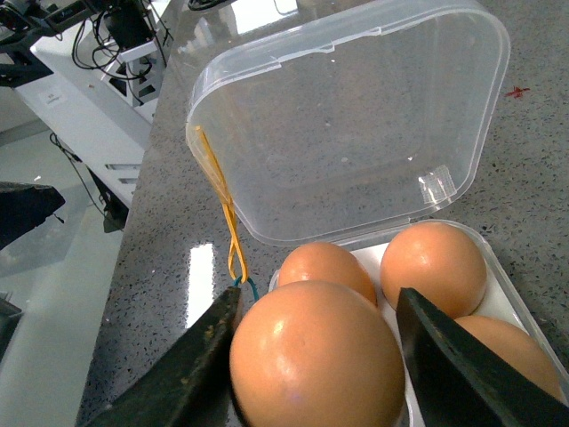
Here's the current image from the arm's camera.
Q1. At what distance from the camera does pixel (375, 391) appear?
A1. Around 0.070 m.

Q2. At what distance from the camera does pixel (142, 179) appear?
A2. Around 0.359 m.

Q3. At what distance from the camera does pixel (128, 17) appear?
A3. Around 0.961 m.

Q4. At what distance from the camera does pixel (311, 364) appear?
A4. Around 0.070 m.

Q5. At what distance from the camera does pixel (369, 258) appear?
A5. Around 0.172 m.

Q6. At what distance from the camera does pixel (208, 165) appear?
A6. Around 0.132 m.

